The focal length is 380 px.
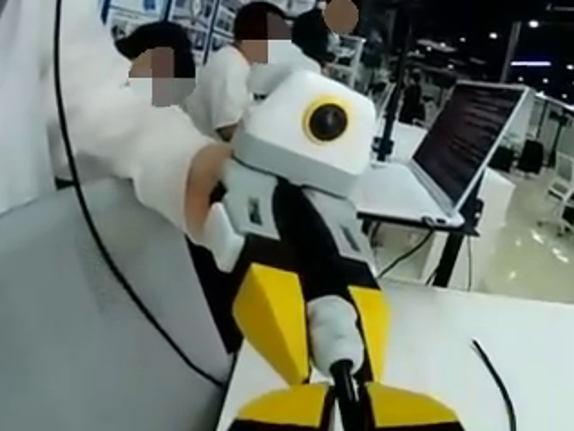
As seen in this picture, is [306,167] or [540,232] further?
[540,232]

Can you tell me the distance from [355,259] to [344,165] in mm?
59

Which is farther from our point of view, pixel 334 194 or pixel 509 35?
pixel 509 35

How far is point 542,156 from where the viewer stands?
14.527 ft

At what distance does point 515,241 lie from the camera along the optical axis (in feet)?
10.269

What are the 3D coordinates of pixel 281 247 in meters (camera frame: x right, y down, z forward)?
(-0.002, 0.013, 0.162)

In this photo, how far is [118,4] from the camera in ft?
5.716

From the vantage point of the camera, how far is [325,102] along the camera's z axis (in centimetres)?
19.8

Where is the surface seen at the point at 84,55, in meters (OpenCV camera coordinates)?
(-0.187, -0.139, 0.286)

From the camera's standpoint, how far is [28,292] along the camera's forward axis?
206 millimetres

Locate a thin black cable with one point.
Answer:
[350,392]

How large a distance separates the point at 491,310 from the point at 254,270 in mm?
606

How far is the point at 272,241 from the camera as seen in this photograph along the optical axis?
6.38 inches

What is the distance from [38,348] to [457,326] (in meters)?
0.559

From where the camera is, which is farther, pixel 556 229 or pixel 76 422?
pixel 556 229

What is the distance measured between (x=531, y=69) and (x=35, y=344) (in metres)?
5.901

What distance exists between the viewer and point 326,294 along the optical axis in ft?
0.516

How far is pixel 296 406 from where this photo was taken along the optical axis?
9.3 centimetres

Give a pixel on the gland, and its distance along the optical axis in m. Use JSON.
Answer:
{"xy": [335, 344], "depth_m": 0.128}
